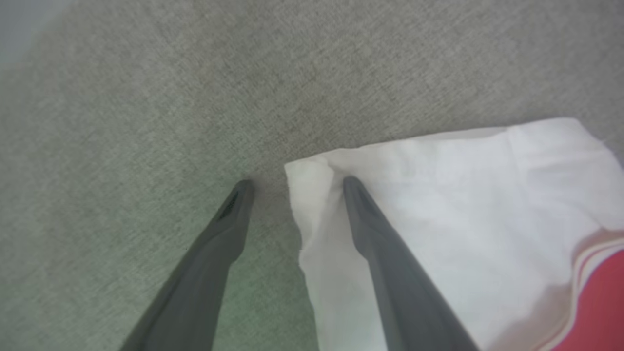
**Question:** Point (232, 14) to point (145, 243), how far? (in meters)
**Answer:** 0.095 metres

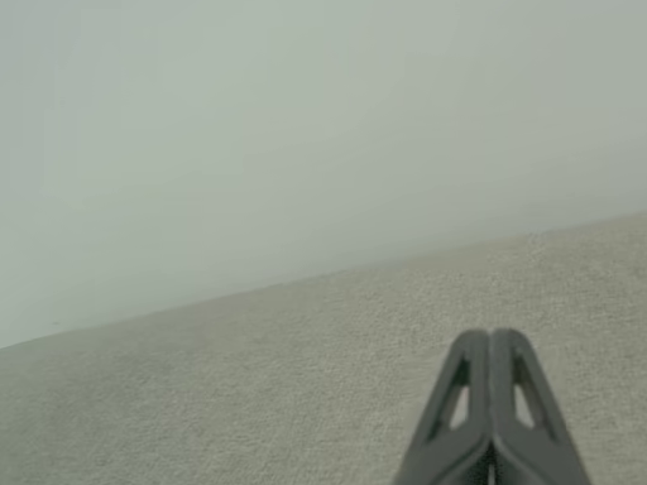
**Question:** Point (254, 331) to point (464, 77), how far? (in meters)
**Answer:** 0.293 metres

